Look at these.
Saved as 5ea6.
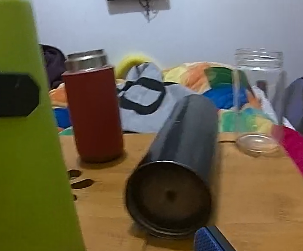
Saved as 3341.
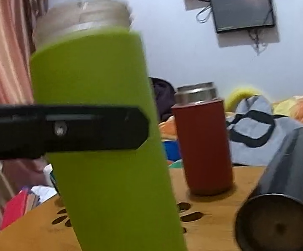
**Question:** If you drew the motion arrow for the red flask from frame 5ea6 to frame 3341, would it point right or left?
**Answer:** right

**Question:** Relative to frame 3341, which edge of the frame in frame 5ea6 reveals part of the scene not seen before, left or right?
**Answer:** right

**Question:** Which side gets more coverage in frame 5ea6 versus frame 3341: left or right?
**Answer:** right

